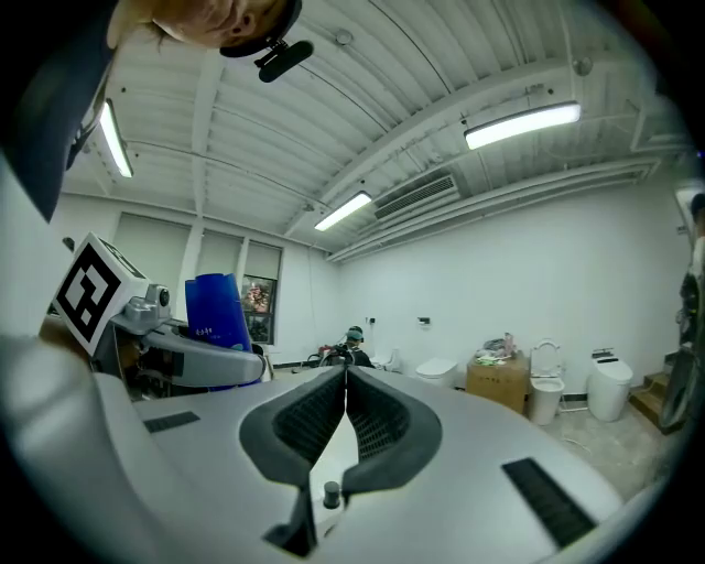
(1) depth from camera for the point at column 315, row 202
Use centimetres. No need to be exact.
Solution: The depth is 212 centimetres.
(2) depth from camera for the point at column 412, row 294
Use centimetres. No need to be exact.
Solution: The depth is 268 centimetres.
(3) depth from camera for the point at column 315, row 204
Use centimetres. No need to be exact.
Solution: The depth is 233 centimetres.
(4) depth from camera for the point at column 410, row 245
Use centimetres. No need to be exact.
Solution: The depth is 284 centimetres.
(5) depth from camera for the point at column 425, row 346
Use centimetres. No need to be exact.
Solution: The depth is 236 centimetres.
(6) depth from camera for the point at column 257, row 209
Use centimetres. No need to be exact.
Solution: The depth is 256 centimetres.
